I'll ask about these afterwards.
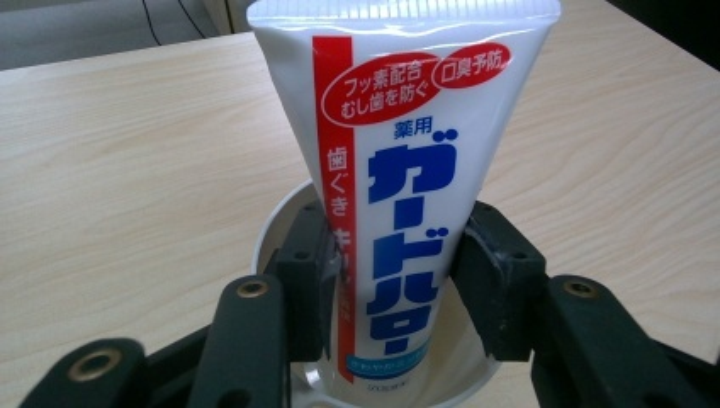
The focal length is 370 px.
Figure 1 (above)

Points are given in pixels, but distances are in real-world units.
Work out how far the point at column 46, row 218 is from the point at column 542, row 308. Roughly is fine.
26 cm

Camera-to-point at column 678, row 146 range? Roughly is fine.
29 cm

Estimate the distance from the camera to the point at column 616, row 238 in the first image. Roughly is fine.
24 cm

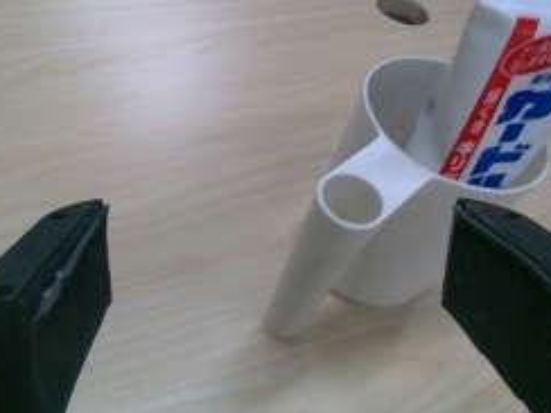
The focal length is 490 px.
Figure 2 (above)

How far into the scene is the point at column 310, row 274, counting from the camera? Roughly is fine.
18 cm

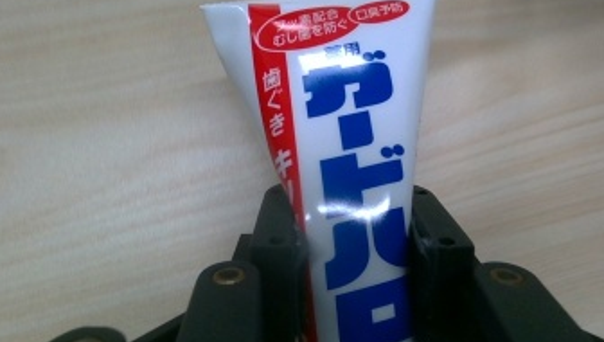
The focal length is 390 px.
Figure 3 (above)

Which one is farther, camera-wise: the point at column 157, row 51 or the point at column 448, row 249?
The point at column 157, row 51

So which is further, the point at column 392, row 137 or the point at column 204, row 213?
The point at column 204, row 213

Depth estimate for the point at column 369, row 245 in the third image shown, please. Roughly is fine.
8 cm

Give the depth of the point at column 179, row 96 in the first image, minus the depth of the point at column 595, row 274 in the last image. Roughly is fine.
14 cm

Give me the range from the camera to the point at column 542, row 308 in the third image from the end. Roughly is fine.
7 cm

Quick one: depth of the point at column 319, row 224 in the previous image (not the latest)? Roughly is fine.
16 cm

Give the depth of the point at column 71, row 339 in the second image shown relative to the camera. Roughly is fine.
8 cm

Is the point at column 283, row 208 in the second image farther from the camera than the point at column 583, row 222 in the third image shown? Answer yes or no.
Yes

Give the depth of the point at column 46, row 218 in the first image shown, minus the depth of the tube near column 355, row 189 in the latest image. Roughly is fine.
13 cm

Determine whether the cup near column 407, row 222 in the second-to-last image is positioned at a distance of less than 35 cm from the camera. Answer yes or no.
Yes

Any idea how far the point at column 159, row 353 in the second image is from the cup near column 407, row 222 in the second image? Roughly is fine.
12 cm

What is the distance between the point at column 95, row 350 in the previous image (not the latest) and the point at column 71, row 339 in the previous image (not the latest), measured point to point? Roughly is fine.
14 cm

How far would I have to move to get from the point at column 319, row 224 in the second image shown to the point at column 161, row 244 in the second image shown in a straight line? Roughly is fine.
11 cm

